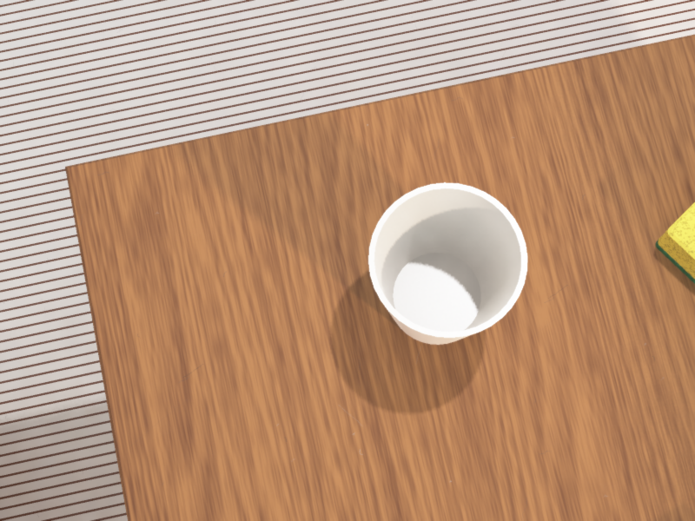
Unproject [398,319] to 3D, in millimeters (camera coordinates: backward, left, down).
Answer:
(-709, -28, 32)

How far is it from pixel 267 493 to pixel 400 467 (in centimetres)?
8.2

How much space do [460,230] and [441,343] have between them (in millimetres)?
71

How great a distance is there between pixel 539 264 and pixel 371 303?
0.109m

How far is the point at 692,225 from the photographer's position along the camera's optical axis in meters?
0.787

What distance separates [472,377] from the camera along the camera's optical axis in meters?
0.805

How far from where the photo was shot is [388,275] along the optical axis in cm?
78.3

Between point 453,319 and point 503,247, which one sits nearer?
point 503,247

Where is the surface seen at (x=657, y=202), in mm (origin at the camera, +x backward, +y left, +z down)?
(-829, -197, -37)

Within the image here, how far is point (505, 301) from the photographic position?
0.721 m

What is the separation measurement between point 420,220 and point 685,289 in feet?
0.601

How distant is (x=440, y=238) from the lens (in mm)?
794

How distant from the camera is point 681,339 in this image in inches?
31.85

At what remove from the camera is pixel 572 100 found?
33.24 inches

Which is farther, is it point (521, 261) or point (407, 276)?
point (407, 276)

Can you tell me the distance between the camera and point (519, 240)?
715mm

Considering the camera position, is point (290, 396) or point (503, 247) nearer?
point (503, 247)
